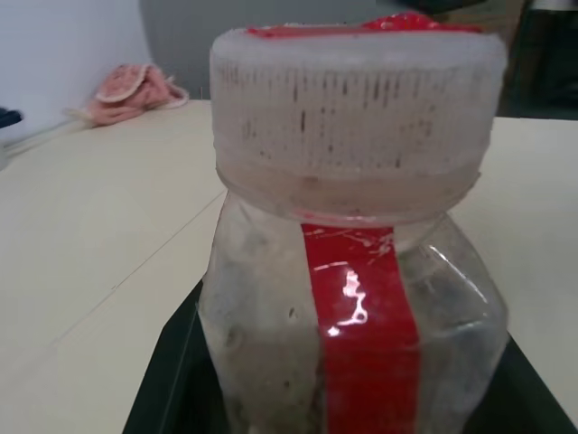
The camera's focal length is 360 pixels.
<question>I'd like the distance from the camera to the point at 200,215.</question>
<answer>35.8 cm</answer>
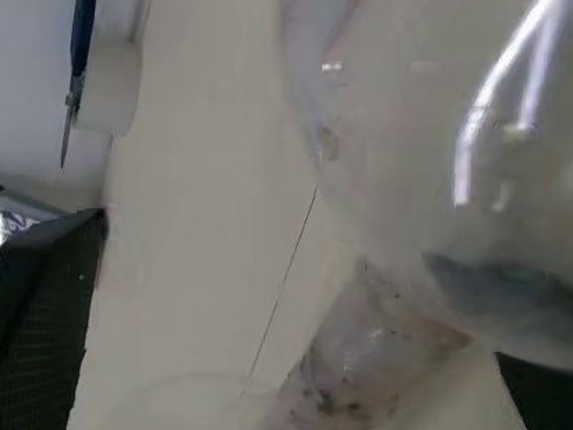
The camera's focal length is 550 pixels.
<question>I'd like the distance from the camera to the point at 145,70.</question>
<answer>49.6 cm</answer>
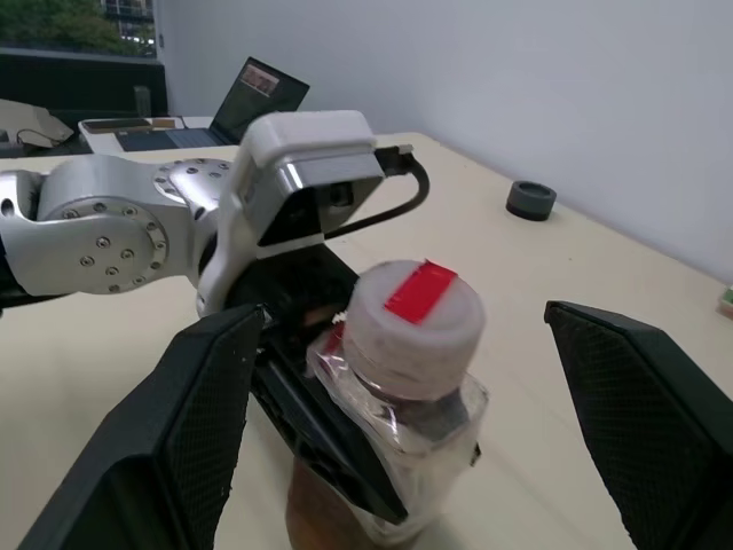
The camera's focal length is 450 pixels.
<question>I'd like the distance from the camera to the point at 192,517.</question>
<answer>6.5 cm</answer>
